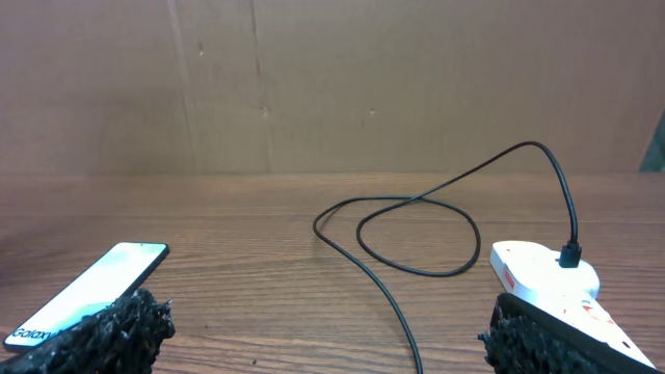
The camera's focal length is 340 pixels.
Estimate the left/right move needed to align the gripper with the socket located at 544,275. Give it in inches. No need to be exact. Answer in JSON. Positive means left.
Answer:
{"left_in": -7}
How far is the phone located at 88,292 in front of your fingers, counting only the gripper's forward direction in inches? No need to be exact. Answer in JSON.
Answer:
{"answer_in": 8}
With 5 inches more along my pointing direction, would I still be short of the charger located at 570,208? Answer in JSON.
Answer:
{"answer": true}
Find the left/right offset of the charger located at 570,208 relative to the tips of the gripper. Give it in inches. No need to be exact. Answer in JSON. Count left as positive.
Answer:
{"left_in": -8}
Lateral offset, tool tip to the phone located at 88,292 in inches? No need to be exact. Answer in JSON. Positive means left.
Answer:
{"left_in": 10}
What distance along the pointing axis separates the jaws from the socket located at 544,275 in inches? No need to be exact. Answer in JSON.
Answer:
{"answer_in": 6}
